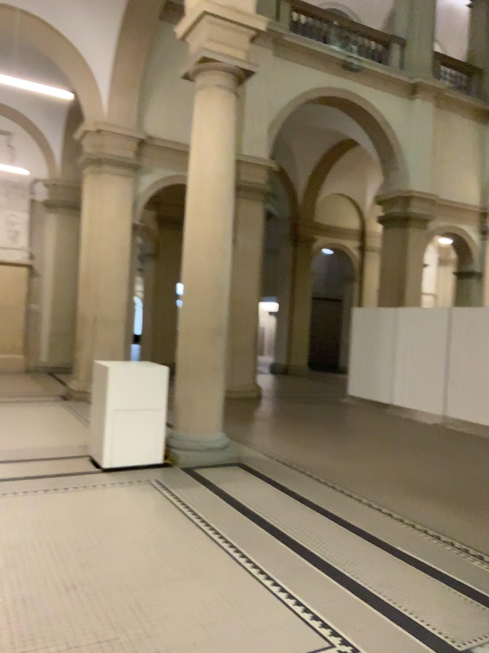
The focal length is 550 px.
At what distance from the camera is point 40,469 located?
482 centimetres

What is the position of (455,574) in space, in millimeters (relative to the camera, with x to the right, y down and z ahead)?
(1293, 1530, 3357)

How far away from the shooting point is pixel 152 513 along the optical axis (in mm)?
4090

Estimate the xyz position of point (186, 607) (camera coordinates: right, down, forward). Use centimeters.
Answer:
(-31, 146, 282)

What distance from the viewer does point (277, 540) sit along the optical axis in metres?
3.70

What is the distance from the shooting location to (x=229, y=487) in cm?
475

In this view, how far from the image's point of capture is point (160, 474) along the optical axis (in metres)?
4.99

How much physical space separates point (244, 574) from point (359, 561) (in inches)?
30.1

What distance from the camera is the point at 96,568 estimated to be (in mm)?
3174

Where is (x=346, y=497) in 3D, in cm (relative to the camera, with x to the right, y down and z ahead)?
(86, 147, 466)

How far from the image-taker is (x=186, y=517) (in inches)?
158

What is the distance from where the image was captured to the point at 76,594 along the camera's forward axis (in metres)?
2.88

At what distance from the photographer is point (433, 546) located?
3.76 m

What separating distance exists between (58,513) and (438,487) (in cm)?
327
